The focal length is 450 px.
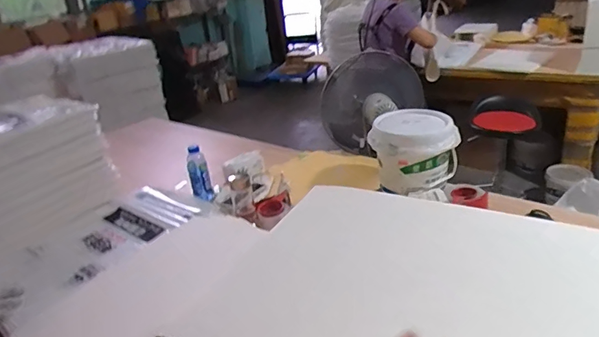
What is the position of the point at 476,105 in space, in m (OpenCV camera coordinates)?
(0.990, -0.350, 2.469)

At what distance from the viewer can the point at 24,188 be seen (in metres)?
1.454

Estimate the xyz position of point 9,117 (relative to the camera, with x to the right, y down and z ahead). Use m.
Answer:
(-0.940, -0.166, 1.475)

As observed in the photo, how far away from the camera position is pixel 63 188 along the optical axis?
60.27 inches

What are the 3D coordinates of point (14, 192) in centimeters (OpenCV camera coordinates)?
(-89.5, 7.6, 143.4)

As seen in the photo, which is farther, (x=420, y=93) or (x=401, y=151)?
(x=420, y=93)

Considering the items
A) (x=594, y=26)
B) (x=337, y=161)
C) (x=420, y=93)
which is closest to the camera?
(x=337, y=161)

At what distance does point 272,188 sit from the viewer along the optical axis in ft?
5.271

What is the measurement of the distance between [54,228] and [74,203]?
0.332 ft

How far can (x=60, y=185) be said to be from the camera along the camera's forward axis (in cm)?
152.6

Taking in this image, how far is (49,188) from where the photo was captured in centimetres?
150.3

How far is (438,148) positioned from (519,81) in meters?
1.387

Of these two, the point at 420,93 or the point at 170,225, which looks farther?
the point at 420,93

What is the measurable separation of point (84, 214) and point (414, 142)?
3.775 ft

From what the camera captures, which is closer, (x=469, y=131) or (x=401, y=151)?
(x=401, y=151)

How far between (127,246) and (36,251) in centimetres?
28.0

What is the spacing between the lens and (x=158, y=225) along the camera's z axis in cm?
148.4

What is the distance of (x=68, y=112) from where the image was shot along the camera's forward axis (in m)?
1.570

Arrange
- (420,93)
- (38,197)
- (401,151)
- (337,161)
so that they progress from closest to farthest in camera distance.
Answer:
(401,151), (38,197), (337,161), (420,93)

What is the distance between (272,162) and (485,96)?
136.0 cm

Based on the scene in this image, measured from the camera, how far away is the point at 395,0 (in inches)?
101.60

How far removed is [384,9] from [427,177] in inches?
60.91

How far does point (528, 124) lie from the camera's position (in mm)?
2125
